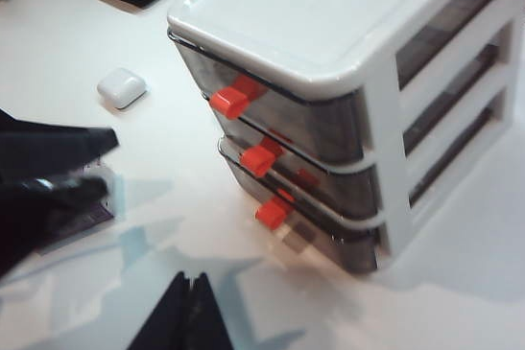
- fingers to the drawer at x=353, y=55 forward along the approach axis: 4 inches
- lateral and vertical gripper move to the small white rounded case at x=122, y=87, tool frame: 5 inches left and 5 inches down
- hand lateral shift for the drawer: 2 inches right
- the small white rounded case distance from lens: 19 inches
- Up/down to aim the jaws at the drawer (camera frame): up
